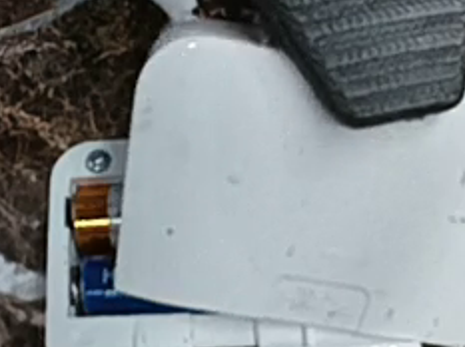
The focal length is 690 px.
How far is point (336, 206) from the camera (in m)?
0.083
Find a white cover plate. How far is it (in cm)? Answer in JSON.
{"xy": [272, 212], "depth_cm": 8.4}
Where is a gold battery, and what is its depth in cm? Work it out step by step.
Location: (98, 202)
Opposite edges: (95, 182), (95, 256)
Apparent span = 256 - 182 = 74 px
Actual span ~ 1.1 cm
Distance from the camera = focal length * actual span / apparent span = 690 * 1.1 / 74 = 10.3 cm
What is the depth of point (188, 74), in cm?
7.7
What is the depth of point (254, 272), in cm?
8.8
